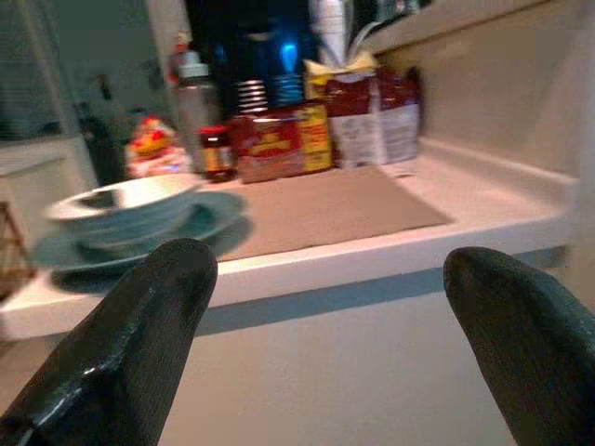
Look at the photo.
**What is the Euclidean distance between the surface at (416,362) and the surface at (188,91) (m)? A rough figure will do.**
0.64 metres

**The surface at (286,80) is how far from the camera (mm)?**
856 millimetres

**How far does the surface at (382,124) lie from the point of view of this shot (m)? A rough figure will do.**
0.67 metres

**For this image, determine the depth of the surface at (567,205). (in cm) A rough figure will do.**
37 centimetres

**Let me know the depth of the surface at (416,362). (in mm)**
435 millimetres

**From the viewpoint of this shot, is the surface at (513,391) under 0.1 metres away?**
yes

